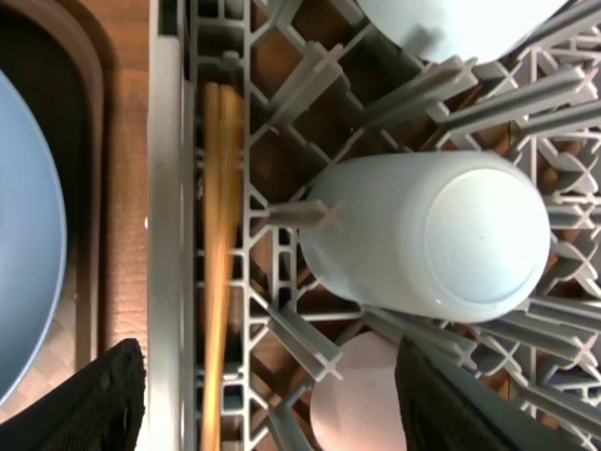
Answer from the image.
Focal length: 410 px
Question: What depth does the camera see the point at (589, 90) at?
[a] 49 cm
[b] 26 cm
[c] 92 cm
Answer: [b] 26 cm

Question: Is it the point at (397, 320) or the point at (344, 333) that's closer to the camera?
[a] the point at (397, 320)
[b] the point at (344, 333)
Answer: [a] the point at (397, 320)

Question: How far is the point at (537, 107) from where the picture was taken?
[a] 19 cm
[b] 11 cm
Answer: [a] 19 cm

